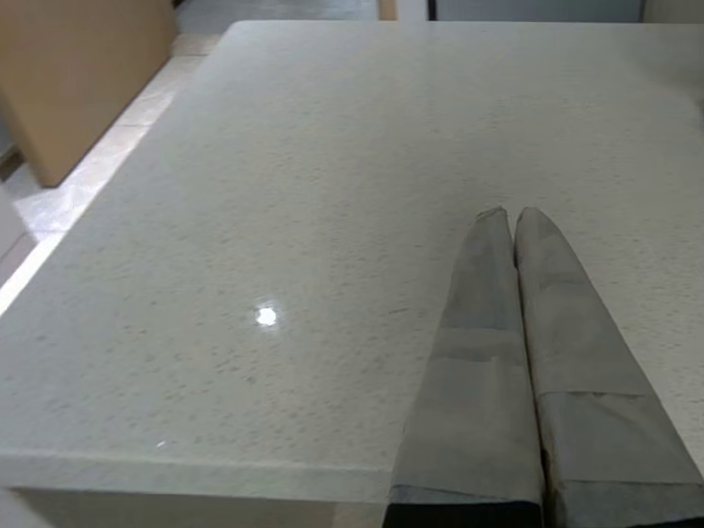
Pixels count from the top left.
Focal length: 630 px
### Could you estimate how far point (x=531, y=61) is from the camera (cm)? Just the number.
65.0

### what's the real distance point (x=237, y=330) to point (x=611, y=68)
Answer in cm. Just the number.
47.1

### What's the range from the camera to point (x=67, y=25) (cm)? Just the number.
194.5

